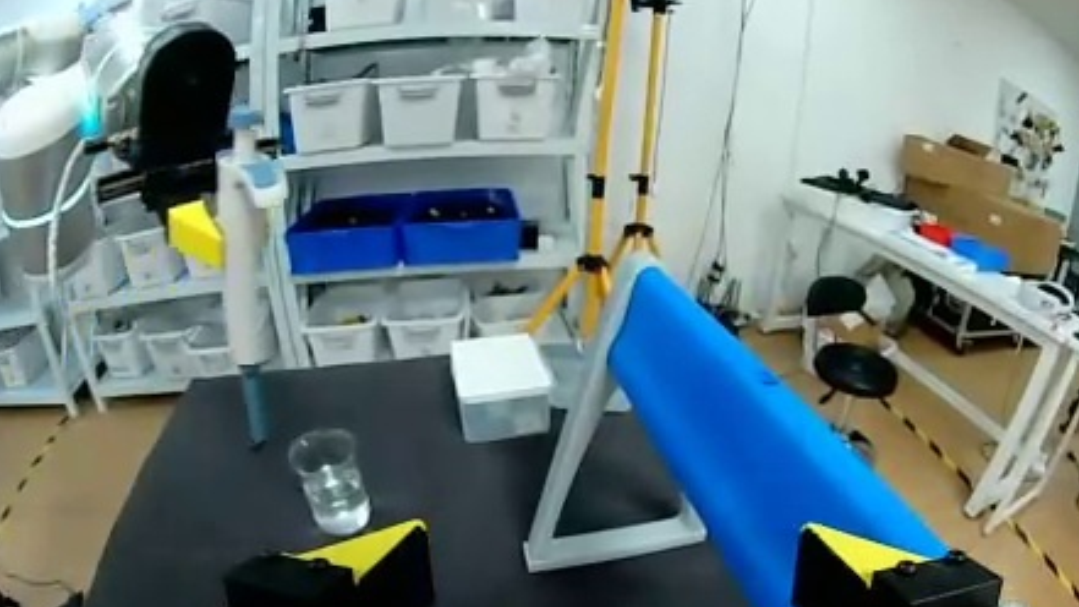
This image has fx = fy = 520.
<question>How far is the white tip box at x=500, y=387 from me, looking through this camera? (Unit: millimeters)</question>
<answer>550 mm</answer>
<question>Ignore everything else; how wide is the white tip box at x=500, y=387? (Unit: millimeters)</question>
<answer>106 mm</answer>
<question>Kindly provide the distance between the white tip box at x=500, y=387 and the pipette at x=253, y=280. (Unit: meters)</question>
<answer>0.348 m</answer>
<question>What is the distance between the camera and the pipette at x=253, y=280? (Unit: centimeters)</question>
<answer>21.6 cm</answer>
